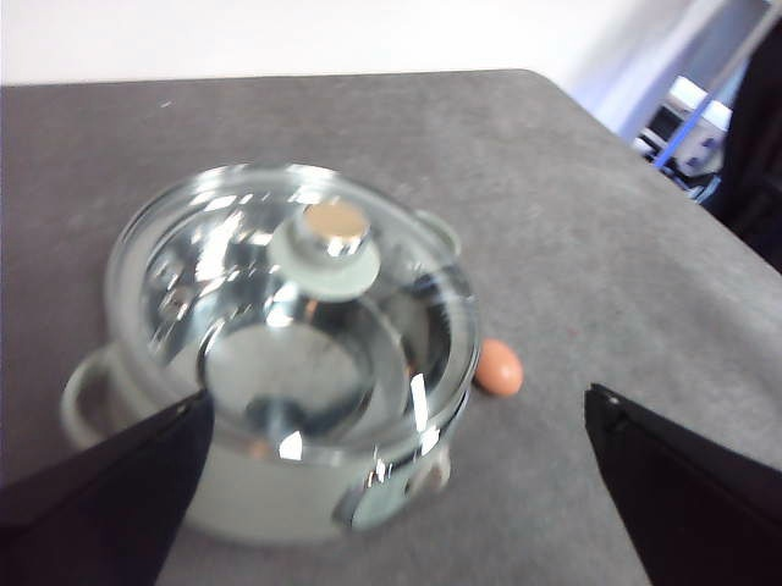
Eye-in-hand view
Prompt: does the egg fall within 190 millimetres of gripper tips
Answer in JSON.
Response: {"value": false}

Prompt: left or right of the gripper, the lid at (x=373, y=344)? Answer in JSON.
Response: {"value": "left"}

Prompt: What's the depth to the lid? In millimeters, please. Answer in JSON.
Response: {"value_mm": 478}

